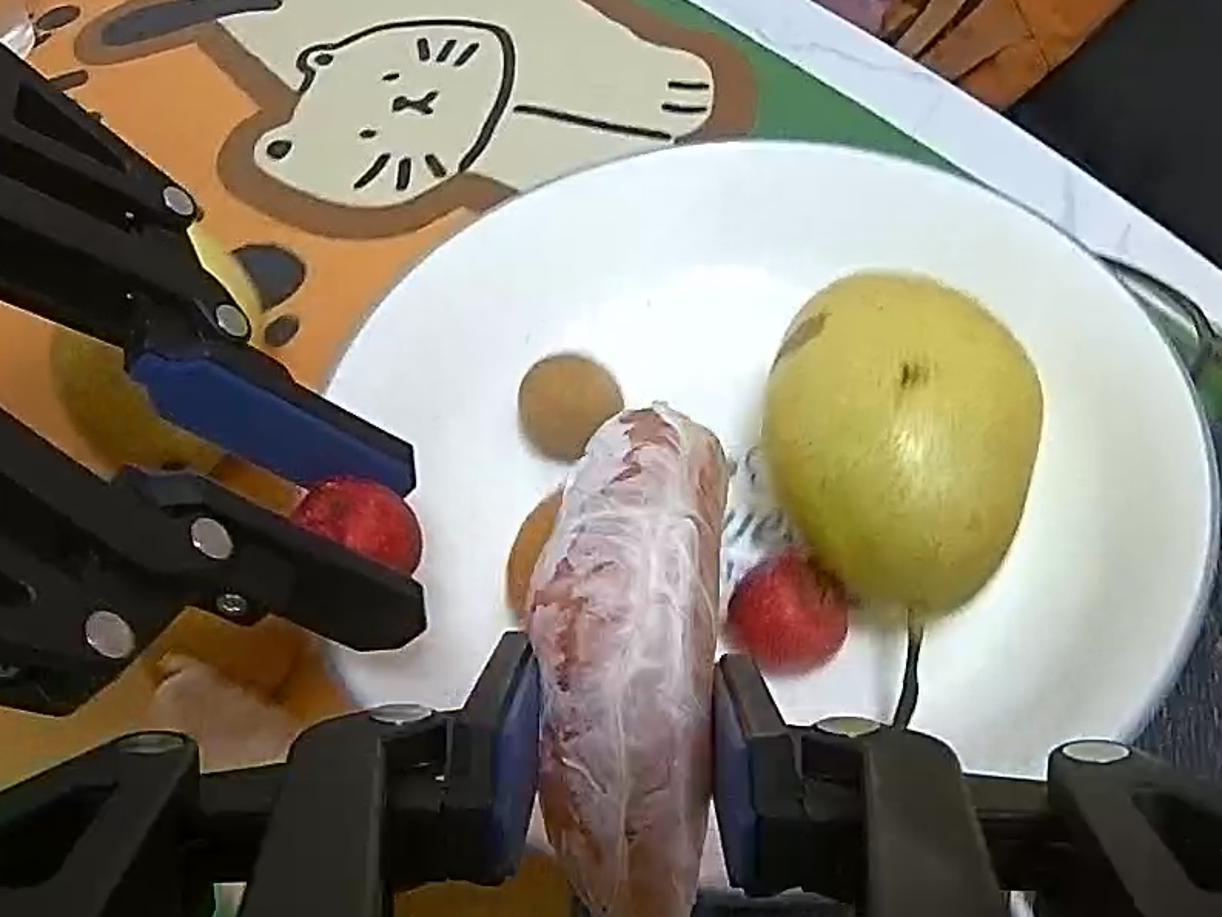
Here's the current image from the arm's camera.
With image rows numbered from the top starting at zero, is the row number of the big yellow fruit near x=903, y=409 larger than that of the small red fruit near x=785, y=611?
no

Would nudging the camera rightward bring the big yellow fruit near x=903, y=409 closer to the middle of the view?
yes

